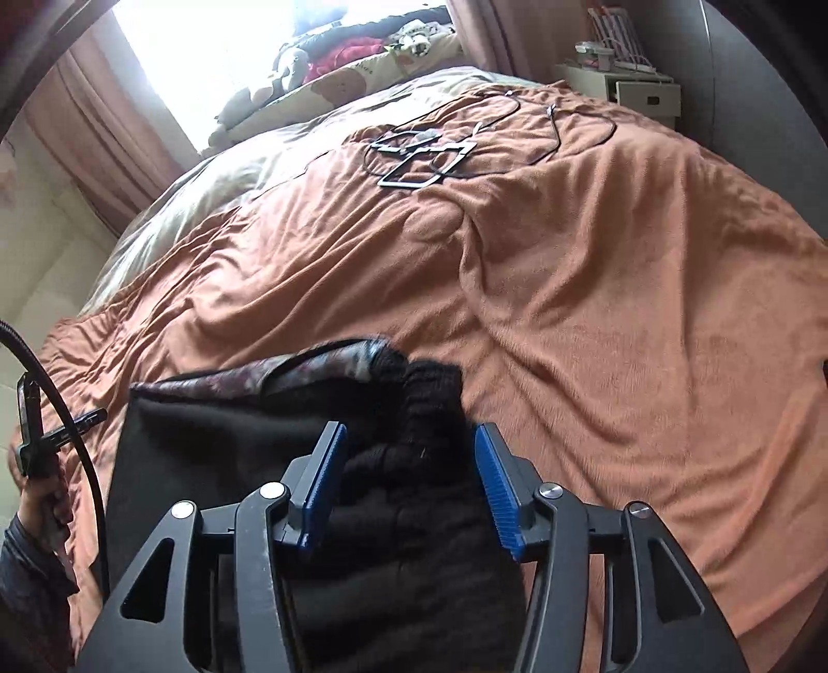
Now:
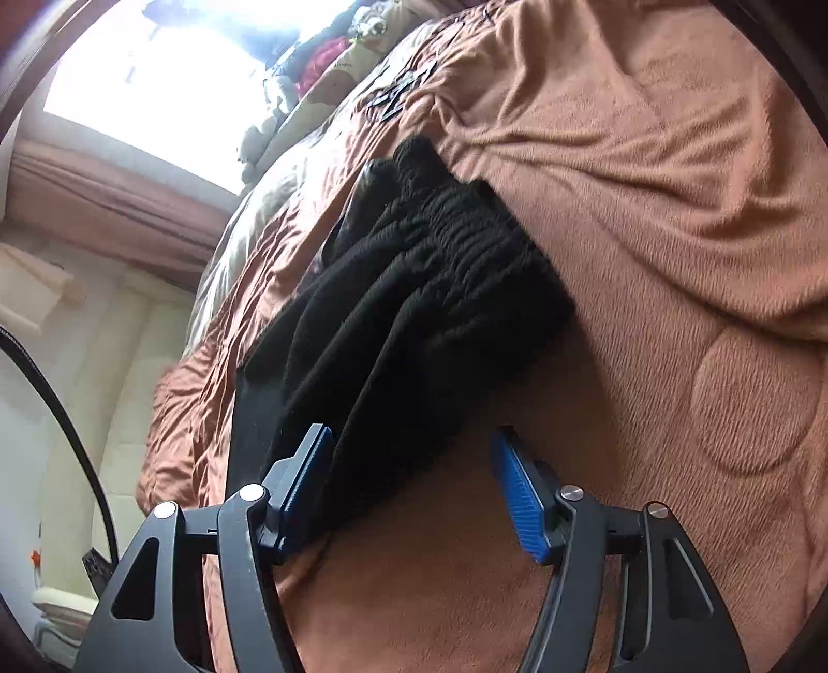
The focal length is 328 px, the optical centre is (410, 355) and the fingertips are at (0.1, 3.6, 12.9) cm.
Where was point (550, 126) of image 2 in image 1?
[584, 379]
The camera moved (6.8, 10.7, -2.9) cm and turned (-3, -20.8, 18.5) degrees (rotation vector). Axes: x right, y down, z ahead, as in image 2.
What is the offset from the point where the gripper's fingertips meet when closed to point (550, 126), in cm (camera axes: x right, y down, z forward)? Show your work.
Match in image 1: (584, 379)
Lens distortion: too large to triangulate
Depth by eye ≈ 16.2 cm
Right of the camera ≈ 9.2 cm
Down from the camera ≈ -15.1 cm
Offset = (right, down, depth) - fingertips = (9.2, -15.1, 16.2) - (0.1, 3.6, 12.9) = (9.1, -18.7, 3.3) cm
Between the fingers? no
